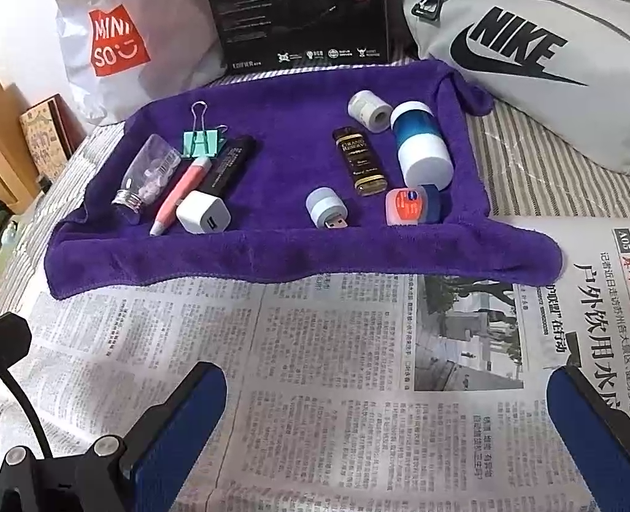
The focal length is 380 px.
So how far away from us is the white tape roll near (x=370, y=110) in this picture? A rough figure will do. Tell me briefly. The white tape roll near (x=370, y=110) sits about 30cm away.
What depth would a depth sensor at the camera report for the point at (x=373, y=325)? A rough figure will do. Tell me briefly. 22cm.
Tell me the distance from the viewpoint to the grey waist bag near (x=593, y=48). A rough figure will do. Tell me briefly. That's 20cm.
